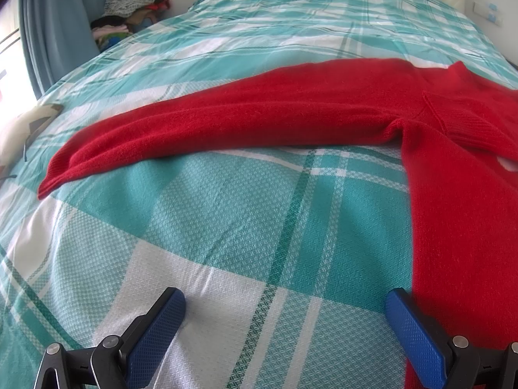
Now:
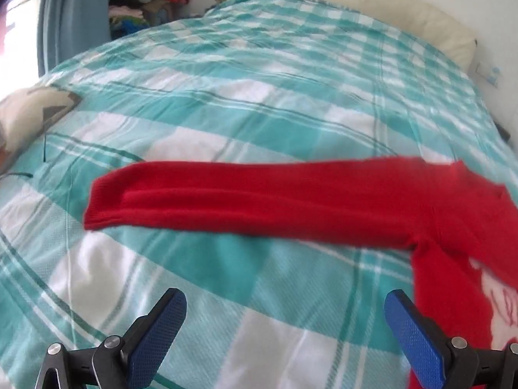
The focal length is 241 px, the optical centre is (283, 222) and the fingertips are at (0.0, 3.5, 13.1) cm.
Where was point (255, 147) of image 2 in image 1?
[193, 83]
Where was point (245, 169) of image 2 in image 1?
[174, 101]
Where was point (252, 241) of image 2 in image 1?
[165, 161]
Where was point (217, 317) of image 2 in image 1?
[109, 253]
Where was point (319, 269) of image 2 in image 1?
[241, 180]
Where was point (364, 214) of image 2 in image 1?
[309, 103]
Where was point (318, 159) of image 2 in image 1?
[260, 72]
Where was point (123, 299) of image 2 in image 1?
[49, 250]
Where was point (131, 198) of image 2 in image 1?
[75, 157]
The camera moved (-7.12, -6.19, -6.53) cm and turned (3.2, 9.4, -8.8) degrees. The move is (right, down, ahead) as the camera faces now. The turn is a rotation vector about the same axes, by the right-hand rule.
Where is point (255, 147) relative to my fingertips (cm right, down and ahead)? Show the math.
In image 1: (193, 83)
Lens distortion: too large to triangulate
Depth by eye ≈ 26.4 cm
Right of the camera ≈ -3.2 cm
Down from the camera ≈ -8.6 cm
Offset = (right, down, depth) - fingertips = (-3.2, -8.6, 26.4) - (0.0, 3.5, 13.1) = (-3.2, -12.1, 13.3) cm
Between the fingers? no
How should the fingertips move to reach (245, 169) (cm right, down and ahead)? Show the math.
In image 1: (174, 101)
Lens distortion: too large to triangulate
Depth by eye ≈ 23.5 cm
Right of the camera ≈ -3.8 cm
Down from the camera ≈ -5.4 cm
Offset = (right, down, depth) - fingertips = (-3.8, -5.4, 23.5) - (0.0, 3.5, 13.1) = (-3.8, -8.9, 10.4) cm
Between the fingers? no
